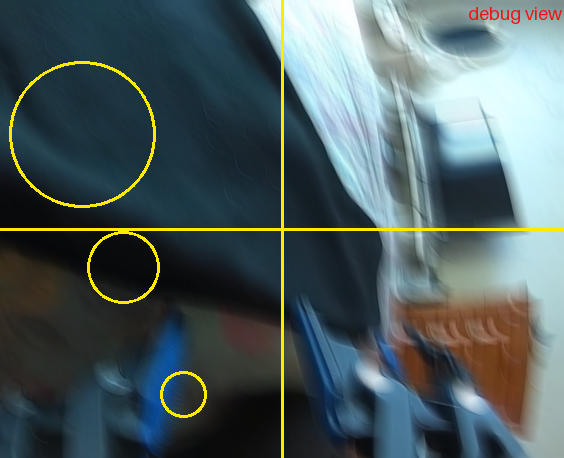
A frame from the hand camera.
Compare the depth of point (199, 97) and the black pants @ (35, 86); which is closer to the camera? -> black pants @ (35, 86)
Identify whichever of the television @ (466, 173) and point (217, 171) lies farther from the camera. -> television @ (466, 173)
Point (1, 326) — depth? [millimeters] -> 68
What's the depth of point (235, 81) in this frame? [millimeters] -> 154
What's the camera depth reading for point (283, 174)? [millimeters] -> 177
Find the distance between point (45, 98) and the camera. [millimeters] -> 72
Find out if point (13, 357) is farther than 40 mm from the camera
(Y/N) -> Y
